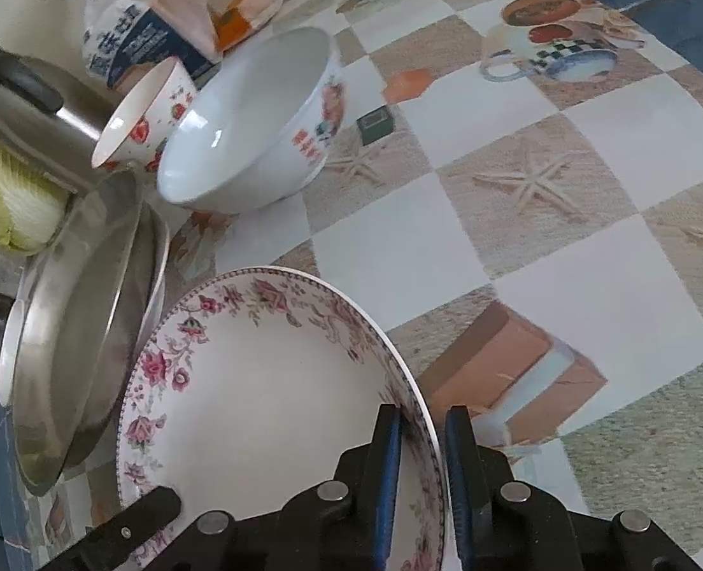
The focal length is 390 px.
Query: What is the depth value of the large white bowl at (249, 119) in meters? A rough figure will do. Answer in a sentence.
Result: From where the picture was taken, the large white bowl at (249, 119) is about 0.21 m away.
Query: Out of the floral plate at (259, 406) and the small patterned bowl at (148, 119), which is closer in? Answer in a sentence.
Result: In the depth comparison of the floral plate at (259, 406) and the small patterned bowl at (148, 119), the closer one is the floral plate.
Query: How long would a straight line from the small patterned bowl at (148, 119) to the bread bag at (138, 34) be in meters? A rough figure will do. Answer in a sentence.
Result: The distance from the small patterned bowl at (148, 119) to the bread bag at (138, 34) is 0.17 m.
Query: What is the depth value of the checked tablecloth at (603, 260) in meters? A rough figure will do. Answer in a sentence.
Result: The camera is separated from the checked tablecloth at (603, 260) by 0.12 m.
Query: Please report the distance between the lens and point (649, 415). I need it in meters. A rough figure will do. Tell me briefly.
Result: The camera sees point (649, 415) at a depth of 0.09 m.
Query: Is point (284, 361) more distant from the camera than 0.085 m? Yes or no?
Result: Yes.
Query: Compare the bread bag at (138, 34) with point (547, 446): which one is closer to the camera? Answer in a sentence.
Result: Of the bread bag at (138, 34) and point (547, 446), the lower depth value goes to point (547, 446).
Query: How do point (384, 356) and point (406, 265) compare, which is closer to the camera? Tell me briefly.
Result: Depth-wise, of point (384, 356) and point (406, 265), the nearer is point (384, 356).
